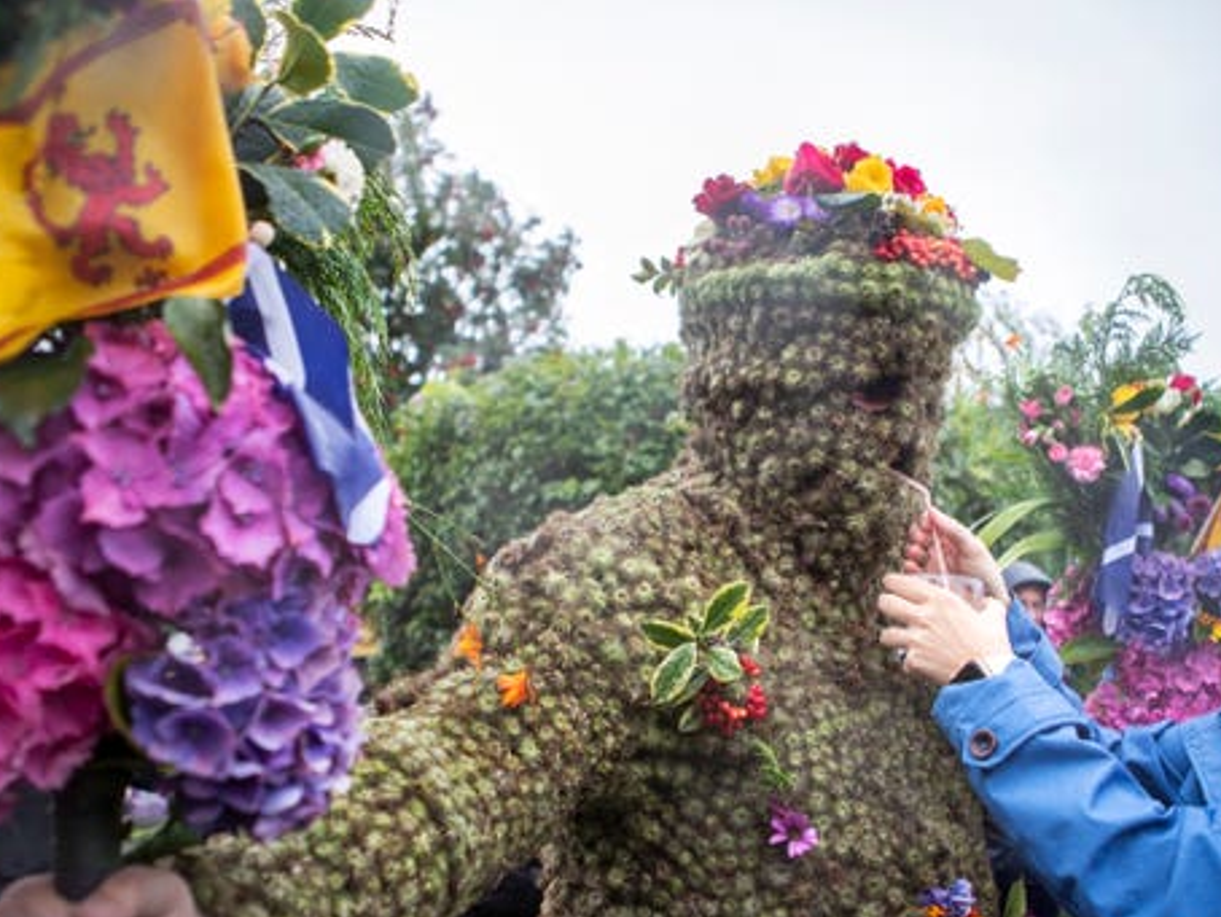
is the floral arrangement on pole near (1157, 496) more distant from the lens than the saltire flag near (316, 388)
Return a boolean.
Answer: true
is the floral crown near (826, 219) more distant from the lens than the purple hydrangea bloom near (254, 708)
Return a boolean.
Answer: true
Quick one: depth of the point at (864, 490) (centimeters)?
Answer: 132.3 centimeters
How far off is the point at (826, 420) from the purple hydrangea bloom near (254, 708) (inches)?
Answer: 25.2 inches
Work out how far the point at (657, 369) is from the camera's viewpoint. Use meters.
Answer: 3.006 meters
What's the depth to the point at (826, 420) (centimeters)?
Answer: 131.3 centimeters
